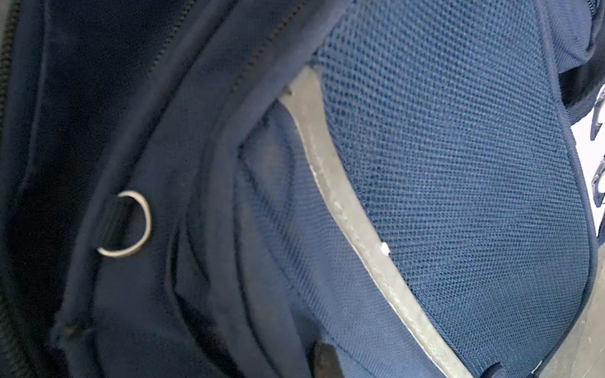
<question>When you look at this picture and think about how far things are from the camera, which would you say is nearer, the spot at pixel 485,298 or the spot at pixel 506,70?</question>
<answer>The spot at pixel 506,70.</answer>
<question>What's the 3D distance the spot at pixel 506,70 to the spot at pixel 1,2? No need to be exact.</question>
<answer>167 mm.</answer>
<question>Estimate how far from the lens the spot at pixel 489,360 is. No need to be exact.</question>
<answer>164 mm.</answer>
<question>Please tell me the depth of the spot at pixel 1,2 as seen from the camera. No need to be exact.</question>
<answer>109 mm.</answer>
<question>please estimate depth for the spot at pixel 597,324
No need to be exact.</question>
<answer>643 mm.</answer>
<question>distance camera the spot at pixel 460,191
No need to be exact.</question>
<answer>115 mm.</answer>
<question>how far away is the spot at pixel 400,344 from the camera in this shot
No need to be exact.</question>
<answer>117 mm.</answer>
